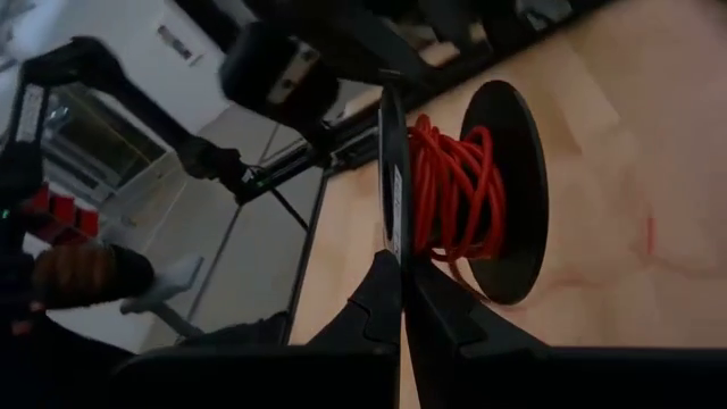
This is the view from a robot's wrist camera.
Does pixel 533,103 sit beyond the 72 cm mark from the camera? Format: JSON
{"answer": false}
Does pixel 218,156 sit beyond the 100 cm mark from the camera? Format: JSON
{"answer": false}
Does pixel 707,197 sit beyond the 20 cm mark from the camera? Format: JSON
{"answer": true}
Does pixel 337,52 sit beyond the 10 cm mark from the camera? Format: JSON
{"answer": true}
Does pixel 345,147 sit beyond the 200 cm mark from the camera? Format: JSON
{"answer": false}
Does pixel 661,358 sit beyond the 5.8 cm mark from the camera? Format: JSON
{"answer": false}
